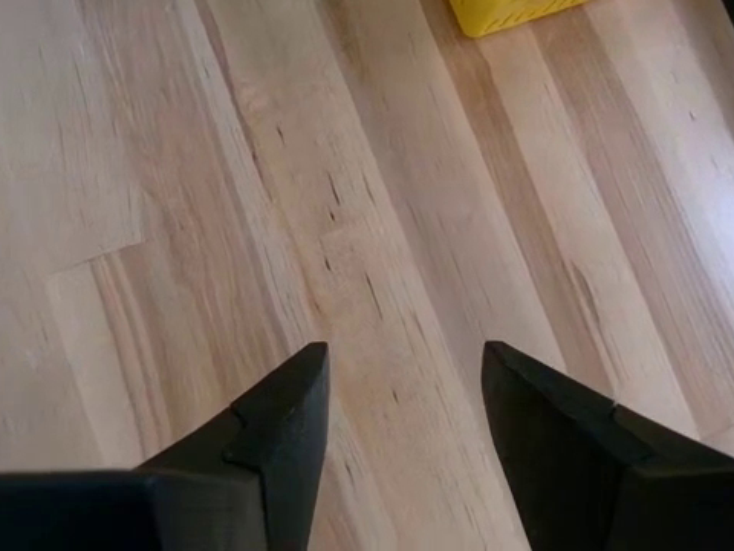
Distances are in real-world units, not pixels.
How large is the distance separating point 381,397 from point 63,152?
15.3 cm

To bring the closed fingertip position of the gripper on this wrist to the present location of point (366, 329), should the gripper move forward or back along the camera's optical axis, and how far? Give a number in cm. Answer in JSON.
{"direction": "forward", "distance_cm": 8.4}

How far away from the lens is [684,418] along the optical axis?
20.5cm

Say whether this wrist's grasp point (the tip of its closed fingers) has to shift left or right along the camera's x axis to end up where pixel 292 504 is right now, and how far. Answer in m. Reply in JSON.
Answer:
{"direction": "left", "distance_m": 0.022}

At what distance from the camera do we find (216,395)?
18.4cm

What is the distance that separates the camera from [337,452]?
187 millimetres

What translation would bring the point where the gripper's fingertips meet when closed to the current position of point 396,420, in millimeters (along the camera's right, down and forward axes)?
(1, 37, 82)

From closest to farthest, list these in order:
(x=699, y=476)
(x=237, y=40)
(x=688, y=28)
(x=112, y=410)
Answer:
(x=699, y=476), (x=112, y=410), (x=237, y=40), (x=688, y=28)

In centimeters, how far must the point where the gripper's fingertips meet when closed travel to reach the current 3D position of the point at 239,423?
4.9

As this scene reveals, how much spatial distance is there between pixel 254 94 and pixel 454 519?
184 millimetres

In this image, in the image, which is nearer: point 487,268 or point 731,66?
point 487,268

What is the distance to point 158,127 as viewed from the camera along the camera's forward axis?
0.192 m

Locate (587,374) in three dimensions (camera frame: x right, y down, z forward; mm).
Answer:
(90, 40, 202)

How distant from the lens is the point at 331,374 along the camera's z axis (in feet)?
0.623

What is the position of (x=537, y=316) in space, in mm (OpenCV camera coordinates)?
(70, 17, 202)

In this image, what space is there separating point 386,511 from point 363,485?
13 mm

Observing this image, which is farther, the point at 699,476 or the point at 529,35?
the point at 529,35

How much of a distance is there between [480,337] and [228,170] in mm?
119

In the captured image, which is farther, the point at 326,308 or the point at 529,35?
the point at 529,35

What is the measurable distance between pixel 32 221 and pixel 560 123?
0.704ft

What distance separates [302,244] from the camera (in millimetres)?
194

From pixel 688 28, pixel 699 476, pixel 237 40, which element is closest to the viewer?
pixel 699 476

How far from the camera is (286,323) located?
7.48 inches

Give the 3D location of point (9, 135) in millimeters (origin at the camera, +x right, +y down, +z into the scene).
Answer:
(-134, -53, 185)

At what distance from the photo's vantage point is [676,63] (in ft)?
0.734

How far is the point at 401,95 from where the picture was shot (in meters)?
0.206

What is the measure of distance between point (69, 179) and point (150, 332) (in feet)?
0.216
